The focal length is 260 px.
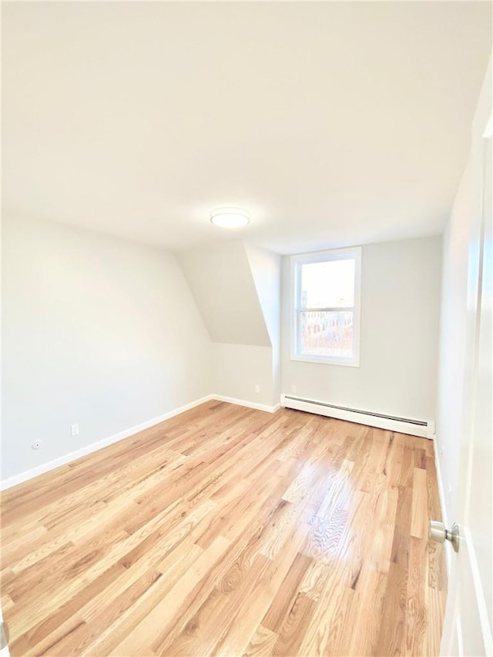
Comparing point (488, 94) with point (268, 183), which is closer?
point (488, 94)

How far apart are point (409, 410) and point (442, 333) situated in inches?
42.7

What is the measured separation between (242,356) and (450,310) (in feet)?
8.90

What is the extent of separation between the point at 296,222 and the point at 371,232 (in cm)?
90

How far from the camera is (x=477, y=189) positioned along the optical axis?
27.2 inches

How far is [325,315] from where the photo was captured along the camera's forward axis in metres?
3.64

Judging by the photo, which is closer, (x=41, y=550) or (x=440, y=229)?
(x=41, y=550)

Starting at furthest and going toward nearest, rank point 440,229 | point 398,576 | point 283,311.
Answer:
point 283,311
point 440,229
point 398,576

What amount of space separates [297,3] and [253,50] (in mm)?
180

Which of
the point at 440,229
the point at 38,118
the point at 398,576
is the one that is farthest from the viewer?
the point at 440,229

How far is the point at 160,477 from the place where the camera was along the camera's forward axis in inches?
91.4

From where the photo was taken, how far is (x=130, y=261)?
3.05 m

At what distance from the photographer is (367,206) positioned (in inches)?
81.7

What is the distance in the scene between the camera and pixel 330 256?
137 inches

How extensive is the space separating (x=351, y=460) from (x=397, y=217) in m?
2.32

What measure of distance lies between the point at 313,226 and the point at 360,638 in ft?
9.03

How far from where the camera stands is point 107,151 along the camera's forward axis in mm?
1363

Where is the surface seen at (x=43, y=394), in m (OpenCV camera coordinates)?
(-1.87, 0.61, 2.39)

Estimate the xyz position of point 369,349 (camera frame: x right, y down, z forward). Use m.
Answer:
(1.55, 0.26, 3.28)

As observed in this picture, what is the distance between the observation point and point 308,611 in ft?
4.18

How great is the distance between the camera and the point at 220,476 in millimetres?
2338

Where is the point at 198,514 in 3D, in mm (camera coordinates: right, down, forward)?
(-352, 1357, 1898)

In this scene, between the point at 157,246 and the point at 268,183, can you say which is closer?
the point at 268,183
